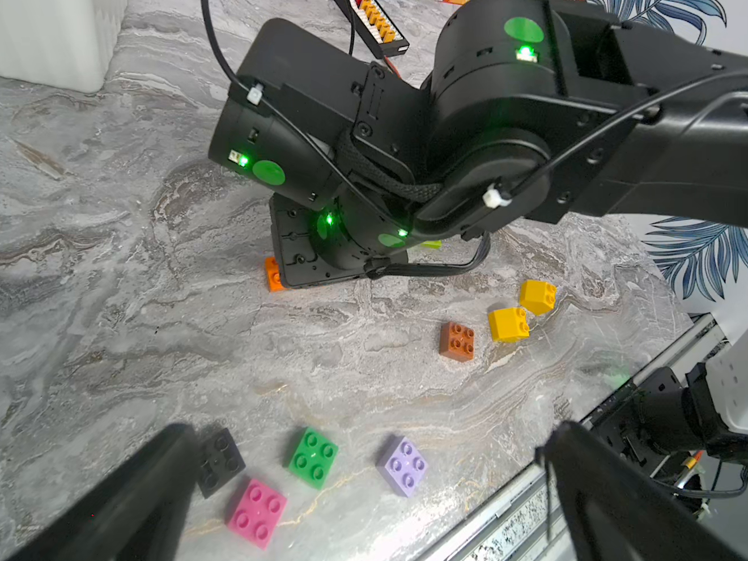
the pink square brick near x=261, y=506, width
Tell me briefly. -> To fit around the pink square brick near x=261, y=506, the fingers should spread 1.3 inches.
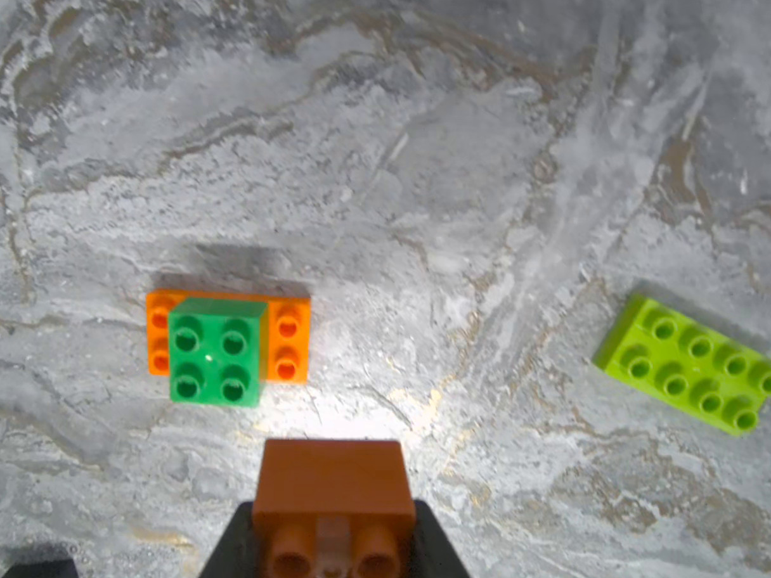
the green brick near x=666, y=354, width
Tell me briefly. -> To fit around the green brick near x=666, y=354, the fingers should spread 1.3 inches.
